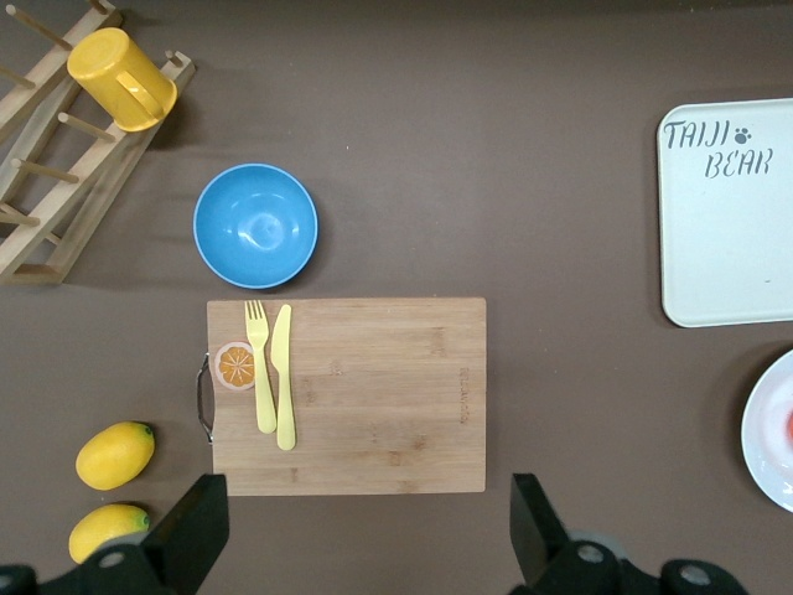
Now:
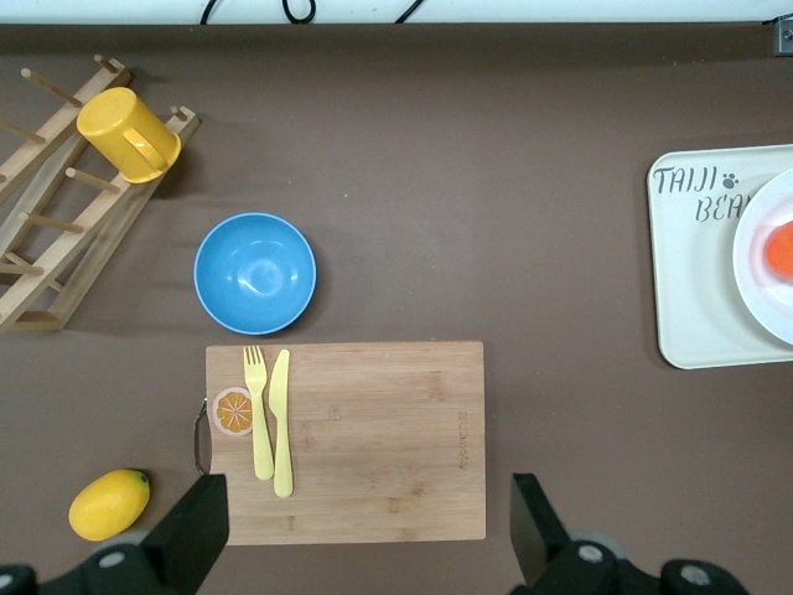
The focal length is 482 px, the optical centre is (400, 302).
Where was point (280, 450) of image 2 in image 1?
[282, 404]
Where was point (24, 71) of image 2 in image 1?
[8, 7]
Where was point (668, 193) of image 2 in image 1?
[678, 148]
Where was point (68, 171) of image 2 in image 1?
[61, 116]
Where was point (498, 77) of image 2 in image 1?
[507, 23]
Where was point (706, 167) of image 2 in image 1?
[719, 122]
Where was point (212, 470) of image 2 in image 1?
[215, 424]
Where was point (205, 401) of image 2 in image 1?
[207, 355]
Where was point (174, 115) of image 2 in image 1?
[169, 61]
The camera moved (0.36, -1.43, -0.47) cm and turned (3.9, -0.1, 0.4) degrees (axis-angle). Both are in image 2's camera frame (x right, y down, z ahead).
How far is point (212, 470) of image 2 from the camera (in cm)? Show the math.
Match in image 1: (215, 424)
Lens distortion: small
With the camera's turn undone = (215, 424) rotated by (-3.9, 0.1, -0.4) degrees = (213, 461)
Parallax in y = 461 - 470 = -9 px, too small to triangulate
Depth ≈ 56.7 cm
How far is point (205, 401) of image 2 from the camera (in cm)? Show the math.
Match in image 1: (207, 355)
Lens distortion: small
With the camera's turn undone = (207, 355) rotated by (-3.9, 0.1, -0.4) degrees = (207, 390)
Parallax in y = 390 - 401 = -11 px
Pixels from centre = 390 - 302 = 88 px
Depth = (focal length · move down - pixels from centre · move ahead) / parallax = (482 · (-1.43) - 88 · (-0.47)) / (-11) = (-689.26 - (-41.36)) / (-11) = -647.9 / (-11) = 58.9 cm
